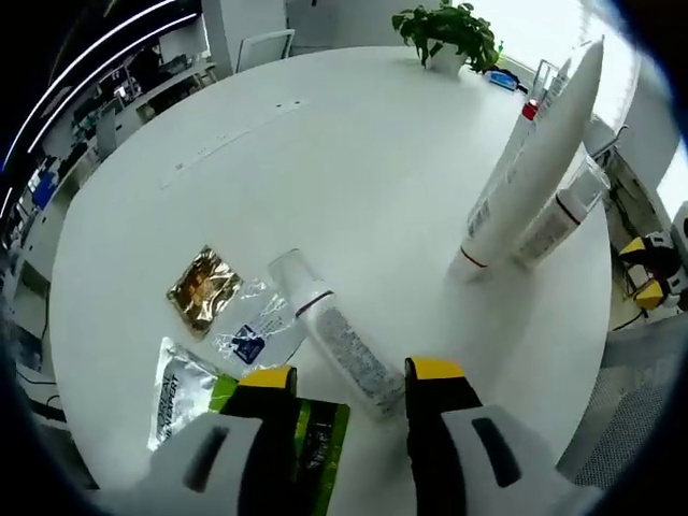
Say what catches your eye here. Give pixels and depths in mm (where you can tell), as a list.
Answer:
- tall white tube [538, 151]
- green packet [312, 435]: 111 mm
- round white table [355, 172]: 230 mm
- dark label [253, 335]: 145 mm
- gold foil sachet [202, 286]: 163 mm
- silver sachet [181, 389]: 118 mm

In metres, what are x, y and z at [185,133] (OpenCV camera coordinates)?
(-0.333, -0.252, 0.322)

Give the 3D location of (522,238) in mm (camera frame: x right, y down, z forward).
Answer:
(149, -17, 152)

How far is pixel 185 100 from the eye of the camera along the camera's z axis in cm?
49.2

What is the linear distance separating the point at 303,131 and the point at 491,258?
279 mm

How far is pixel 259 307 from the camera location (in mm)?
156

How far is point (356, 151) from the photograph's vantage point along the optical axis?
0.251 m

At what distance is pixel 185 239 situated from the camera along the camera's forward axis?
189mm

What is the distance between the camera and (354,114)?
30.6 centimetres

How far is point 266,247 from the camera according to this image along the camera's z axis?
18.3cm

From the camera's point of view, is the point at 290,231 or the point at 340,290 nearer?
the point at 340,290

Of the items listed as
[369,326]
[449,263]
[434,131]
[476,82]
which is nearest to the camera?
[369,326]

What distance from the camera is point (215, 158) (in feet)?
0.842

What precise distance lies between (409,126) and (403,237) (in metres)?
0.209

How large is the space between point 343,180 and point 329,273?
0.346 feet

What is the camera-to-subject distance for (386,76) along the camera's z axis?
0.443m

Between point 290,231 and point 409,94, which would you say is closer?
point 290,231

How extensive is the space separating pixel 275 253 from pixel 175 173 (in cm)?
24.4
